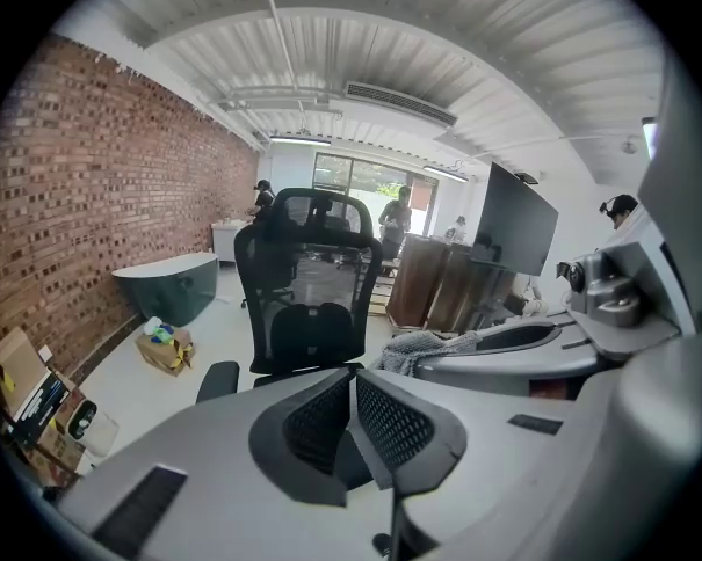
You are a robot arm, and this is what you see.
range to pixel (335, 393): 3 inches
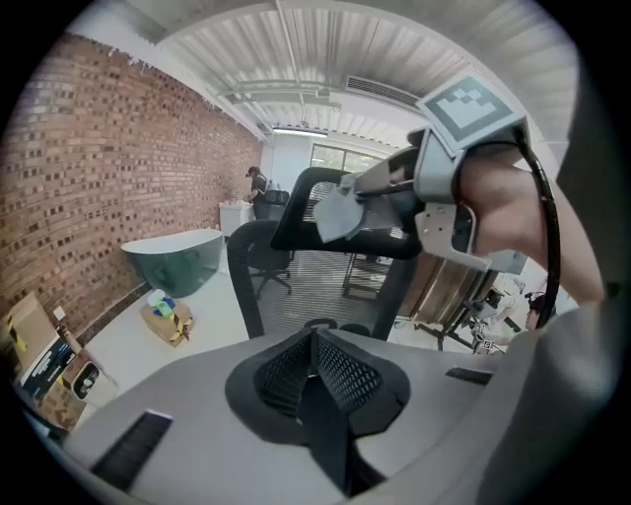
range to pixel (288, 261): 11 inches
